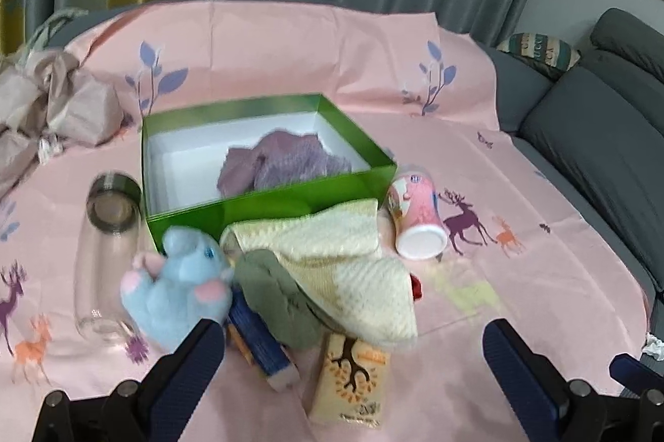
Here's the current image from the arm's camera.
Poking the blue packet at 260,338 so it drifts toward the pink paper cup: left or right side, as the camera sees it?
Answer: left
Starting at the purple knit at 280,159 in the picture, which direction, right or left, leads horizontally to the pink paper cup?
Answer: right
Along the camera's left-right direction, which way would the cream knit at 351,267 have to move to get farther from the blue plush toy: right or left?
Answer: right
Sweeping across the image from its left edge, which of the purple knit at 280,159 or the blue plush toy would the gripper draw level with first?
Answer: the blue plush toy
Turn the image a quarter turn anticlockwise: which of the blue plush toy or the purple knit at 280,159 is then nearer the left-hand edge?
Answer: the purple knit
